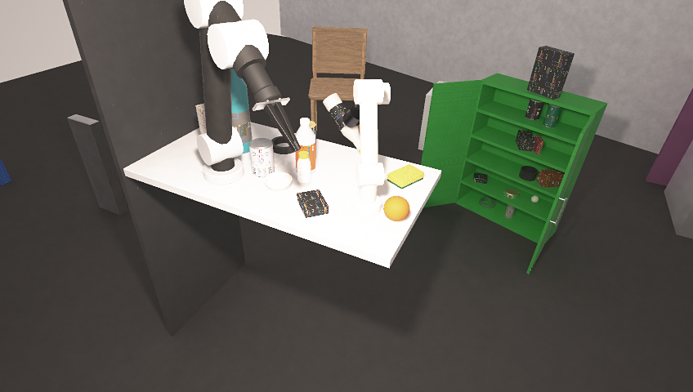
Q1. Along the viewing direction, how far away is the spot at (282, 174), in metres?
A1. 1.34 meters

Q2. What's the z-distance of the spot at (216, 150) from the camera, in metres?
A2. 1.26 meters

Q3. Please report the distance between the lens and the spot at (220, 133). I need it in metres.
A3. 1.24 meters

Q4. Can you tell how far the bottle at (338, 117) is from the camera, in metres?
A4. 1.46 meters

